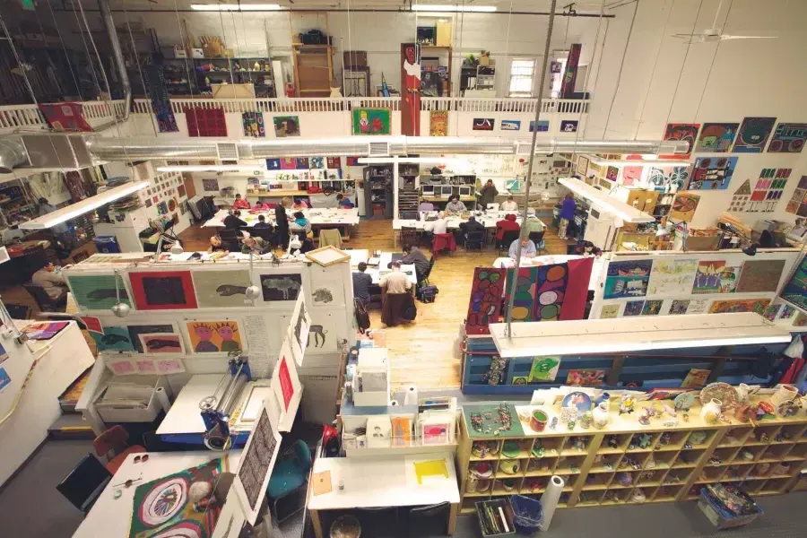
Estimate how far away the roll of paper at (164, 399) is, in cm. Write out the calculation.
Edges: (157, 387), (169, 410)
True size: about 31.8 cm
Size in pixels = sqrt((169 - 157)^2 + (410 - 387)^2) = 26 px
Focal length: about 390 px
Depth = focal length * true size / size in pixels = 390 * 31.8 / 26 = 477.0 cm
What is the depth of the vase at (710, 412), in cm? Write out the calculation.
Edges: (711, 399), (711, 424)
True size: about 26.2 cm
Size in pixels = 424 - 399 = 25 px
Depth = focal length * true size / size in pixels = 390 * 26.2 / 25 = 408.7 cm
